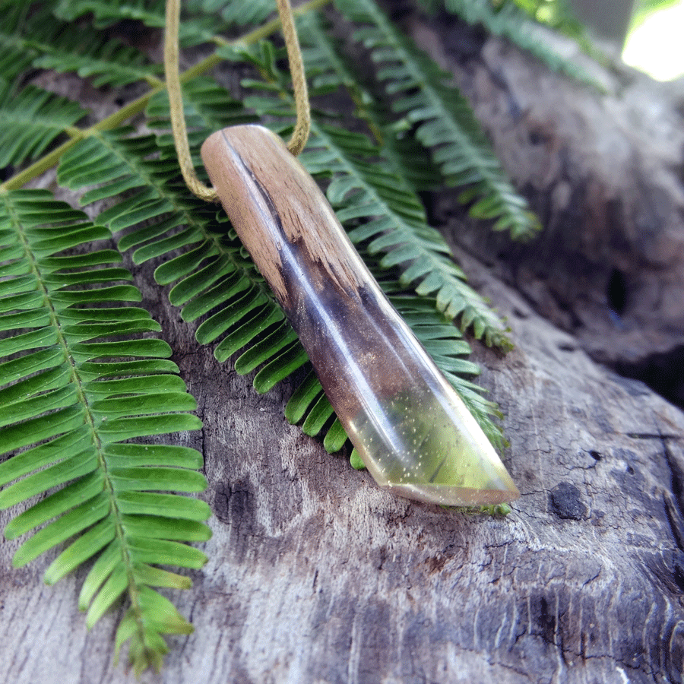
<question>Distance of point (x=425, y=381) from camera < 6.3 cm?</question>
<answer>No</answer>
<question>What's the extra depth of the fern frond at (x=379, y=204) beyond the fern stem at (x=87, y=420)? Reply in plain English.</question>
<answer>2.9 cm more distance.</answer>
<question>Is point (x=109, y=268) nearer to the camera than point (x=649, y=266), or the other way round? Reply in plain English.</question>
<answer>Point (x=109, y=268), I think.</answer>
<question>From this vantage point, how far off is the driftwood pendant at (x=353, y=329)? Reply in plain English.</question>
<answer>10.3 cm from the camera.</answer>
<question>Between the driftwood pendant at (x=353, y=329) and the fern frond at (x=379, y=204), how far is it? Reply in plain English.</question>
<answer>3.2 cm or so.</answer>
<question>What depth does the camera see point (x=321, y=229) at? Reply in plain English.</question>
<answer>Around 10.8 cm.</answer>
